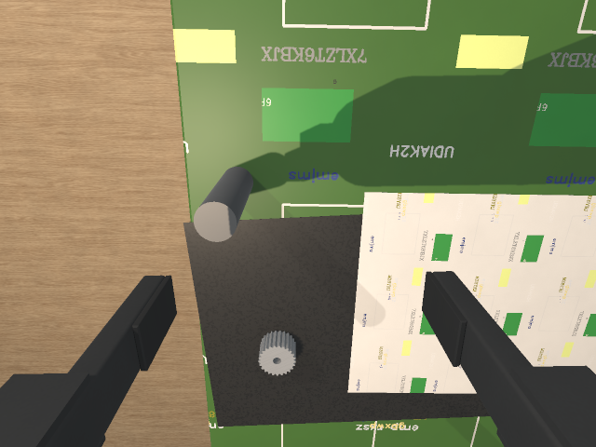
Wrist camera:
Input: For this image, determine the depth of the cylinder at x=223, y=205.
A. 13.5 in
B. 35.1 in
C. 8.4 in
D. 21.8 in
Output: C
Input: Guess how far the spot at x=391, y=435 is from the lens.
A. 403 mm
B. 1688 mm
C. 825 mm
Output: A
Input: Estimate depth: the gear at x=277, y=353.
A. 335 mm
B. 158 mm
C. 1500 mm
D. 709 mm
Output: A
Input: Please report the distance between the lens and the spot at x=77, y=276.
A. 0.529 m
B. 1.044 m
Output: B
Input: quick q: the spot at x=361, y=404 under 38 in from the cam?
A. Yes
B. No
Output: A
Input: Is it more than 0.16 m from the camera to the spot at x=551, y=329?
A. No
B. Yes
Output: B
